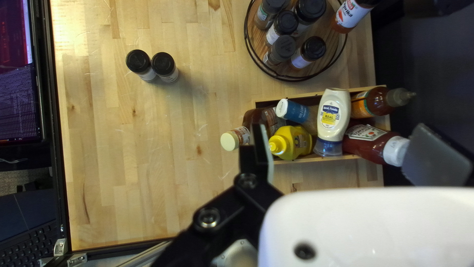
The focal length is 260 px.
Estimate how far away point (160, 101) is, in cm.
60.9
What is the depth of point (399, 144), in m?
0.43
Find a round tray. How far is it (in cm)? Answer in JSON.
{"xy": [284, 73], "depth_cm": 61.5}
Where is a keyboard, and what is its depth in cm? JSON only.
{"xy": [27, 248], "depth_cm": 74.6}
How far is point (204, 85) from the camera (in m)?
0.62
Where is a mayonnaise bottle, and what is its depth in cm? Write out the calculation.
Location: (334, 103)
Endpoints: (328, 156), (337, 88)
Size in pixels = √((337 − 328)² + (156 − 88)²) = 69 px
Real size ≈ 13.8 cm
Distance from the camera = focal length × real size / size in pixels = 260 × 13.8 / 69 = 52.0 cm
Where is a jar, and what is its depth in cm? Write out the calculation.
Location: (311, 50)
Endpoints: (300, 46), (314, 60)
Size in pixels = √((314 − 300)² + (60 − 46)²) = 20 px
Real size ≈ 3.9 cm
Distance from the camera = focal length × real size / size in pixels = 260 × 3.9 / 20 = 50.7 cm
